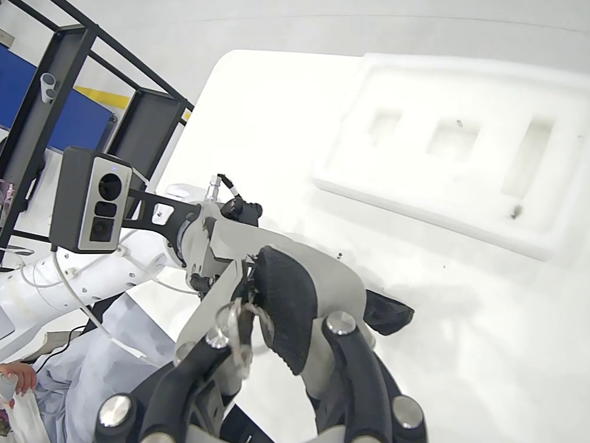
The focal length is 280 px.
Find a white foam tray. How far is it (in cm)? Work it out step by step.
Location: (483, 149)
Opposite edges: (435, 224), (487, 60)
Size in the image = sqrt((487 - 435)**2 + (224 - 60)**2) = 172 px
Actual size ~ 21.3 cm
Depth = focal length * actual size / size in the image = 280 * 21.3 / 172 = 34.7 cm
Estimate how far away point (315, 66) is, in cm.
49.7
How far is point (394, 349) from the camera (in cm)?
36.1
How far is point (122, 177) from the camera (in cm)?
19.5
